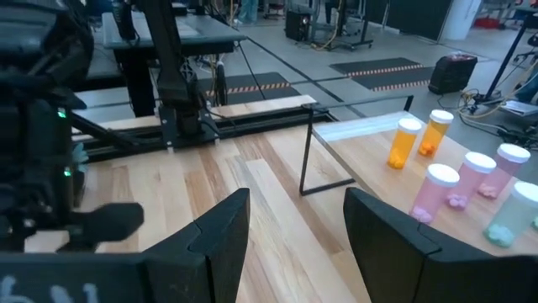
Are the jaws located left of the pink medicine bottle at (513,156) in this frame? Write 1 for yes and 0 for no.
1
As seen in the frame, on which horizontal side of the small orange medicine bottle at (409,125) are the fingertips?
left
